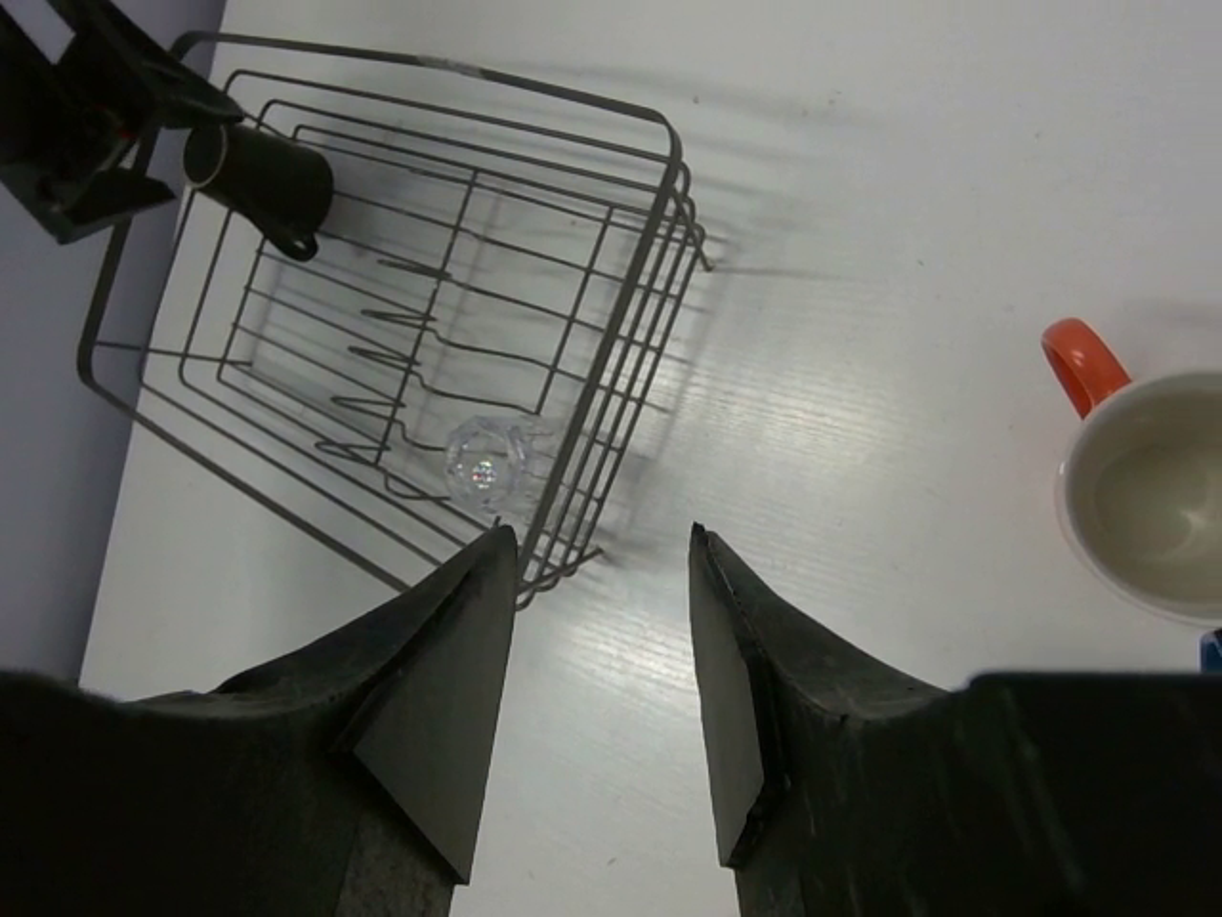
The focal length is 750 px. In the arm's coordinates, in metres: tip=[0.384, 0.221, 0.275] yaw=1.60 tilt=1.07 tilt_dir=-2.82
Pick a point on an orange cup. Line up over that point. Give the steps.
Orange cup: at (1156, 488)
Going straight down, the gripper lands at: (864, 549)
Offset right in the image ≈ 0.125 m
Offset up in the image ≈ 0.026 m
Image right, in the arm's axes = (cos(yaw), sin(yaw)) = (cos(1.60), sin(1.60)) = (-0.029, 1.000)
Image up, in the arm's axes = (-sin(yaw), cos(yaw)) = (-1.000, -0.029)
Move = offset right × image right + offset up × image up = 0.125 × (-0.029, 1.000) + 0.026 × (-1.000, -0.029) = (-0.030, 0.124) m
Goal = tip + move = (0.384, 0.221) + (-0.030, 0.124) = (0.354, 0.345) m
Length of the move = √((-0.030)² + 0.124²) = 0.128 m
Lined up before moving (within 0.02 m)? 0.128 ≥ 0.02, so no
